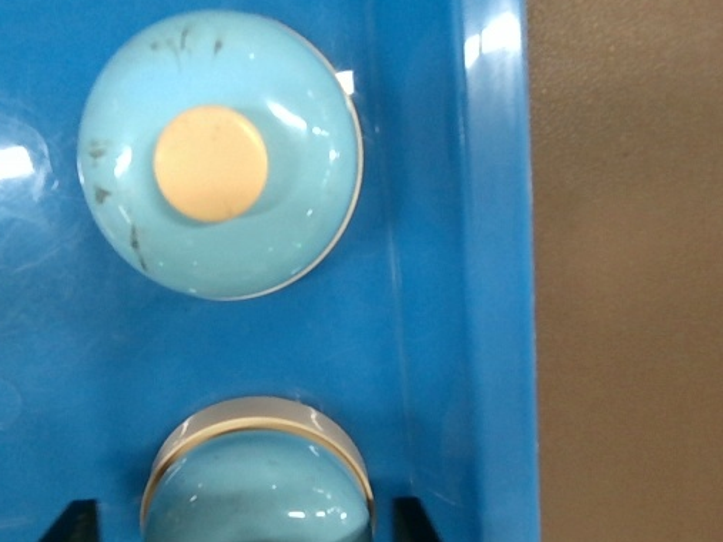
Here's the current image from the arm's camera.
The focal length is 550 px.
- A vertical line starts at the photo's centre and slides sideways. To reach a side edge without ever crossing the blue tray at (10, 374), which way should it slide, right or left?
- right
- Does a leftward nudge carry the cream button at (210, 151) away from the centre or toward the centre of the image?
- away from the centre
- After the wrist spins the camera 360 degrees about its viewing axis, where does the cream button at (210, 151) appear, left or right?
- left
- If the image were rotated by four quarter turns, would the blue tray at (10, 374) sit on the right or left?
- left
